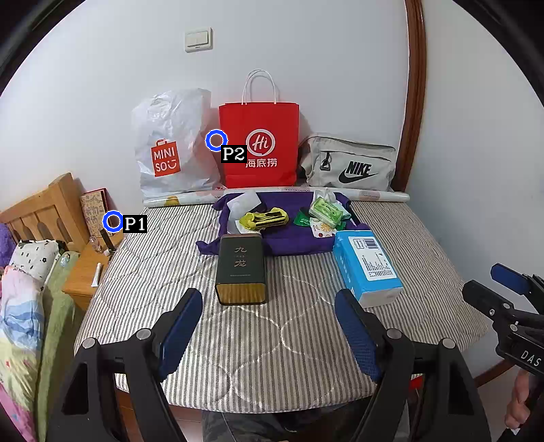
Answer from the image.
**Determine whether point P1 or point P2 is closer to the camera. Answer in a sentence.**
Point P2 is closest.

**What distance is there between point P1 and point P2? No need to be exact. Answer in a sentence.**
My estimate is 63 cm.

